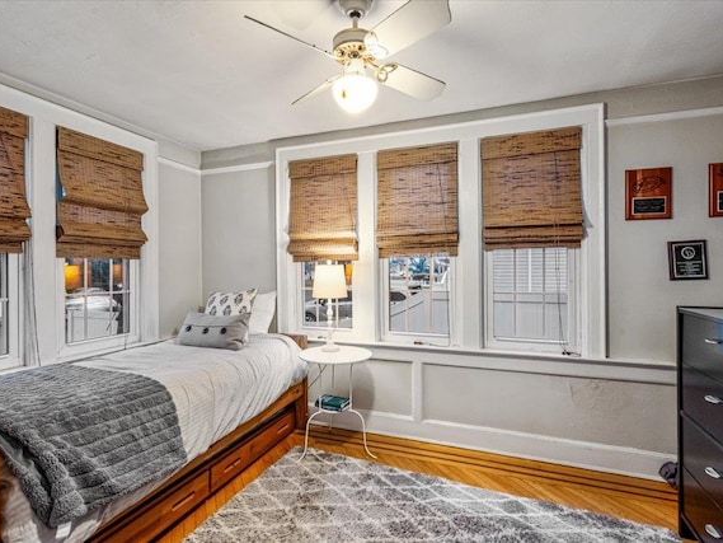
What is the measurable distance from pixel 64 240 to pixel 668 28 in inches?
143

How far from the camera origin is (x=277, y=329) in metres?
3.62

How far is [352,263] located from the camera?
339 cm

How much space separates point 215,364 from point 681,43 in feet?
10.2

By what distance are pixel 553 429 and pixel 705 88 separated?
2.34 metres

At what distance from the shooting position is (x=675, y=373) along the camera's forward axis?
8.35 ft

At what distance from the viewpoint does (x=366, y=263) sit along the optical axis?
333cm

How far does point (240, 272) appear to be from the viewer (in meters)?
3.77

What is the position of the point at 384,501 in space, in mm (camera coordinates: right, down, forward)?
(130, 1325, 2337)

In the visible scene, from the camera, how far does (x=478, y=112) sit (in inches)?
117

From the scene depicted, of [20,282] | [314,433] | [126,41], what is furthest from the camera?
[314,433]

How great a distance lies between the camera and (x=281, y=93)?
2.64 m

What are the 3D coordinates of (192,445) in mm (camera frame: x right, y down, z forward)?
(-881, 907, 2106)

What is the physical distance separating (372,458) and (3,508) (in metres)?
2.06

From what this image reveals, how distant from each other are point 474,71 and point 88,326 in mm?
3157

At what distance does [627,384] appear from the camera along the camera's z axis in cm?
265

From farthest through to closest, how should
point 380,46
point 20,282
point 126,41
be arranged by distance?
point 20,282 > point 126,41 > point 380,46

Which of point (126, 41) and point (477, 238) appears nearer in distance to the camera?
point (126, 41)

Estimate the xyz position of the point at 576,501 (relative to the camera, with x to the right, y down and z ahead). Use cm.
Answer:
(124, 133, 235)

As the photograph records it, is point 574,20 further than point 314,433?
No

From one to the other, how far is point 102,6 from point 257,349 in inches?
82.7

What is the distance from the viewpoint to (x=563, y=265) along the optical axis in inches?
113

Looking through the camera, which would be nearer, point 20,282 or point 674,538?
point 674,538
